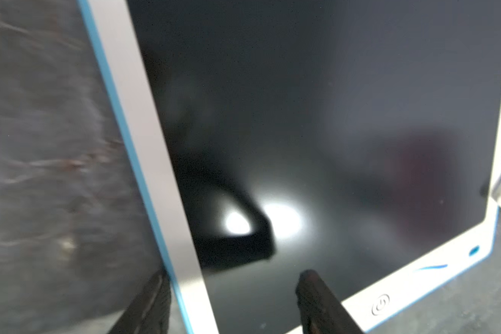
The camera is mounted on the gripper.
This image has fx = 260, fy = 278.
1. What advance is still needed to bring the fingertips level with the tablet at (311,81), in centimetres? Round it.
3 cm along the approach axis.
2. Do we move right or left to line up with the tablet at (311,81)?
Right, no doubt.
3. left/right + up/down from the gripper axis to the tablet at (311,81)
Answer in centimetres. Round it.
Shift 3 cm right and 6 cm up.
